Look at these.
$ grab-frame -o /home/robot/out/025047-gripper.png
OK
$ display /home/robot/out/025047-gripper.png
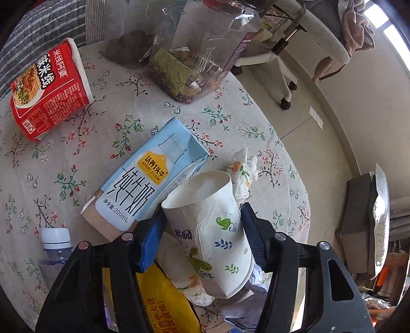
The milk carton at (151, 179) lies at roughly 12.4 centimeters from the camera.
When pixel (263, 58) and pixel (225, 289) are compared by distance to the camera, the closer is pixel (225, 289).
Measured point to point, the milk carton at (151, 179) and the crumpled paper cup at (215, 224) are 6.6 centimeters apart.
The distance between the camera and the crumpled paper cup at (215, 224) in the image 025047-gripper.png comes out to 8.7 centimeters.
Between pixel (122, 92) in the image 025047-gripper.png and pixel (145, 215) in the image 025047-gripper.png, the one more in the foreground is pixel (145, 215) in the image 025047-gripper.png.
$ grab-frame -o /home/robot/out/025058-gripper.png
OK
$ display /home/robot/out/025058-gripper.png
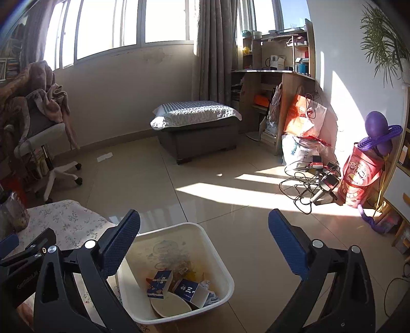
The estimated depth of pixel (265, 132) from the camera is 131.2 centimeters.
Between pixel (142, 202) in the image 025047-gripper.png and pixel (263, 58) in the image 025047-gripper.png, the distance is 88.8 centimeters.
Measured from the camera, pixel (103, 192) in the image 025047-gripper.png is 10.2 centimeters away.
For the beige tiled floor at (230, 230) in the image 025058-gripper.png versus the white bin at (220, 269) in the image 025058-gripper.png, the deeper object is the beige tiled floor.
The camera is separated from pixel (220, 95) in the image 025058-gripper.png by 157.8 centimeters.
